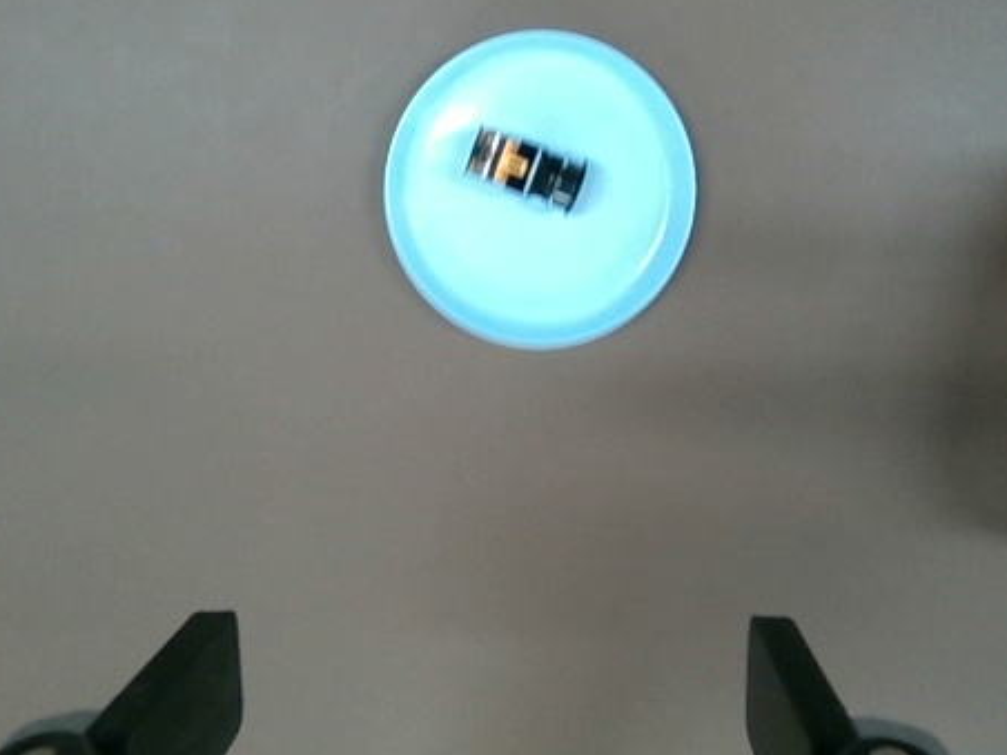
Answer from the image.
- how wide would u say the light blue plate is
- That'd be about 18.3 centimeters.
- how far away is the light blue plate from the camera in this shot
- Maybe 53.5 centimeters.
